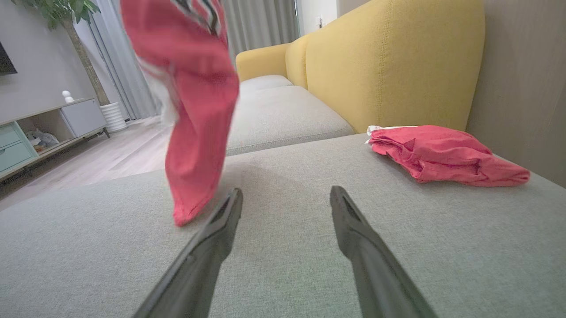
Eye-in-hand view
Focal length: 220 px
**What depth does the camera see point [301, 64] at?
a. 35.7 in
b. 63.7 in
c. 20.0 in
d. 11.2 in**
b

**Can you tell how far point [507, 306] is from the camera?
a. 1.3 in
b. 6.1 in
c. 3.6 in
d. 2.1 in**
b

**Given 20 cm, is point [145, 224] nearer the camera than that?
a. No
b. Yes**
a

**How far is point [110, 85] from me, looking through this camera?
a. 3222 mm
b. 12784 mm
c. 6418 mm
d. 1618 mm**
a

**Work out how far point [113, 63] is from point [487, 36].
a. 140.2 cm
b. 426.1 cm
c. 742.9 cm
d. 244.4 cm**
b

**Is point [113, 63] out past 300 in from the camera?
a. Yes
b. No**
b

